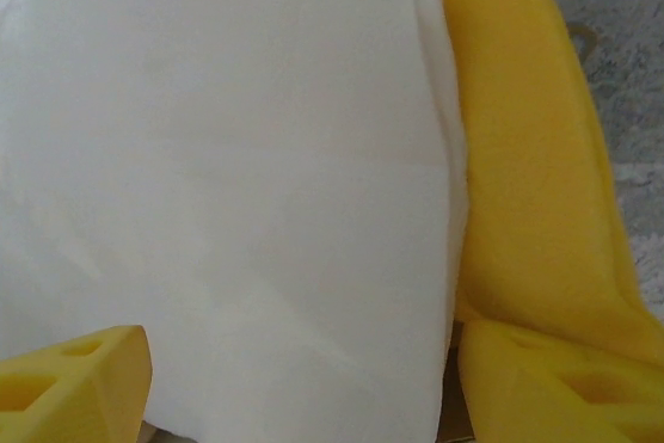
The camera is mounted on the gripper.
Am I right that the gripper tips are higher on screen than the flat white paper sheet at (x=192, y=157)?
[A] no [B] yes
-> A
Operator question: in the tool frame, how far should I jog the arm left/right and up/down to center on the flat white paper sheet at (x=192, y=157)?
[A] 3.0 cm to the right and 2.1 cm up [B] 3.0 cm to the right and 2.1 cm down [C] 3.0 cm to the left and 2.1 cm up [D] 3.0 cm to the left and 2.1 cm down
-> C
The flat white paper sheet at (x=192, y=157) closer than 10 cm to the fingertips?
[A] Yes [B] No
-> A
